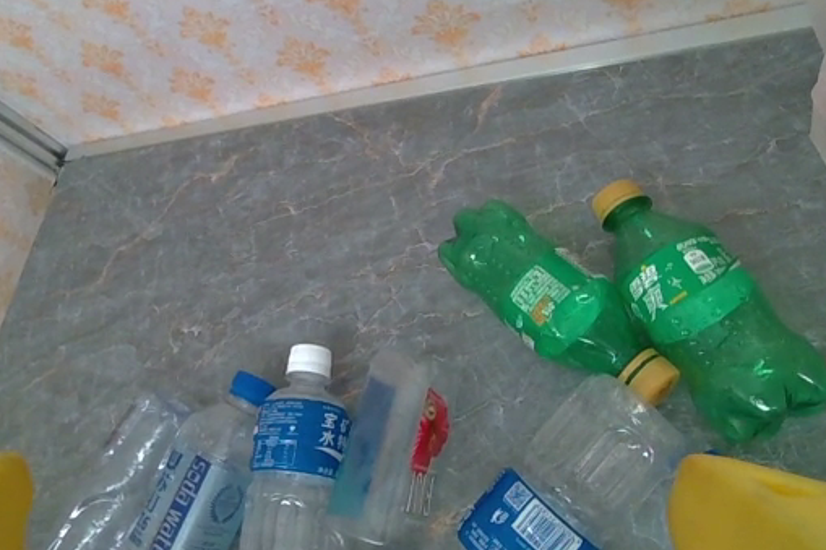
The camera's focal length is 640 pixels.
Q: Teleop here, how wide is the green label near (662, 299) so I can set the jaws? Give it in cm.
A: about 5.8 cm
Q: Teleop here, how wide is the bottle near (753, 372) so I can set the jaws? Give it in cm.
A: about 5.9 cm
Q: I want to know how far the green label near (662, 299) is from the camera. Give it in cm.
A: about 33.8 cm
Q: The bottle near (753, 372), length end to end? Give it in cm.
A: about 15.9 cm
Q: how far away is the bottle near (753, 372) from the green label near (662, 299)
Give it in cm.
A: about 5.4 cm
